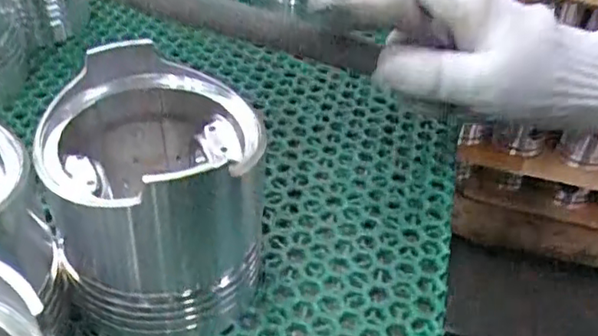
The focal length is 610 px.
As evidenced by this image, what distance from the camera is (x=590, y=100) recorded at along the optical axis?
0.303m

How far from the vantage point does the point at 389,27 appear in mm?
303

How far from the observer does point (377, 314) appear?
0.890ft

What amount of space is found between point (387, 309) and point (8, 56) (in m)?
0.279

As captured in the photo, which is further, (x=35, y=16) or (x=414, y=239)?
(x=35, y=16)

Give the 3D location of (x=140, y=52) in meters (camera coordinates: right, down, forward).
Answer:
(-0.064, -0.047, 0.244)

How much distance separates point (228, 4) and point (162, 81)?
24.8 centimetres

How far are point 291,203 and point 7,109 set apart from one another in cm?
18.5

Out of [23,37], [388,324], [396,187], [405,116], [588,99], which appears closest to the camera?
[388,324]

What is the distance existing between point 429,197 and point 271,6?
0.211m

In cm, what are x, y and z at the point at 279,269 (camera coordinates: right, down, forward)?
(-0.9, 4.8, 28.7)

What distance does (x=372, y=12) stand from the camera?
298 mm

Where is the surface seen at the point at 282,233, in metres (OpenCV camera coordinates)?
(-0.008, 0.033, 0.303)

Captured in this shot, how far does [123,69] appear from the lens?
0.802ft

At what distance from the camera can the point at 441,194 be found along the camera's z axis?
0.331 metres

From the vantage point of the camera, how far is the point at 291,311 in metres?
0.270

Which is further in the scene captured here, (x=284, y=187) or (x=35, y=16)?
(x=35, y=16)

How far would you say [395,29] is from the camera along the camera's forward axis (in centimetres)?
30.1

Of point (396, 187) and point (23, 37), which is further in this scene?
point (23, 37)

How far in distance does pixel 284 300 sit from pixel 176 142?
86 mm

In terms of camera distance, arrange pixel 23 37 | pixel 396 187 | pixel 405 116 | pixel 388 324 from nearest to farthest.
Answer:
pixel 388 324
pixel 396 187
pixel 405 116
pixel 23 37

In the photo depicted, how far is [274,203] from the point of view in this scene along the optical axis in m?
0.319
